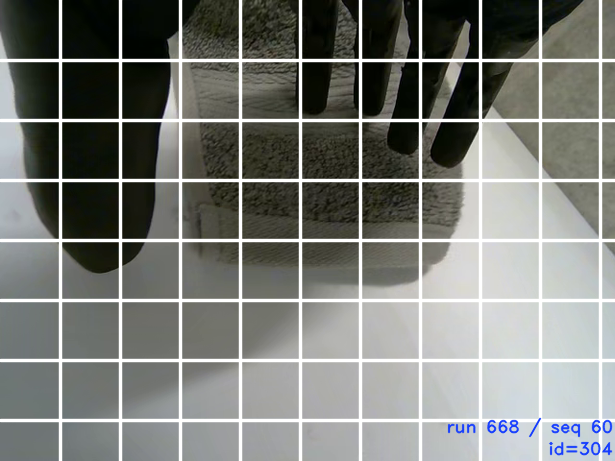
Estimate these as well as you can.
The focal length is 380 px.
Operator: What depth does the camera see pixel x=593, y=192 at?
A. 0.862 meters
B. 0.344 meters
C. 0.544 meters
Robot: C. 0.544 meters
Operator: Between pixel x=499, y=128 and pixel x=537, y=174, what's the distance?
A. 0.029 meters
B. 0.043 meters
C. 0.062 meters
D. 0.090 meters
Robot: D. 0.090 meters
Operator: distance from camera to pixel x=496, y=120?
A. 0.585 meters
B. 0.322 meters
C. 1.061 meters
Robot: A. 0.585 meters
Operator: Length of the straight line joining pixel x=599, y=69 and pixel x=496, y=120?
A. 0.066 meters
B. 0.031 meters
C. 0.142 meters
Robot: C. 0.142 meters
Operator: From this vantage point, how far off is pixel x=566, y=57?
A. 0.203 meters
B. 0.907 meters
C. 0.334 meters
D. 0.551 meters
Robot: D. 0.551 meters
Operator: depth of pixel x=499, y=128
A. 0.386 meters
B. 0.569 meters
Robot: B. 0.569 meters
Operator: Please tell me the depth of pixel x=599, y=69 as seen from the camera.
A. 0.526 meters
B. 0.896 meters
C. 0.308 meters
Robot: A. 0.526 meters
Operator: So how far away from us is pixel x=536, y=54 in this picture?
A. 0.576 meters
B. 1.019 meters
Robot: A. 0.576 meters
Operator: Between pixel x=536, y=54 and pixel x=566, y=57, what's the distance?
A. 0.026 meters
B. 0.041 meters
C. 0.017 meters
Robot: B. 0.041 meters
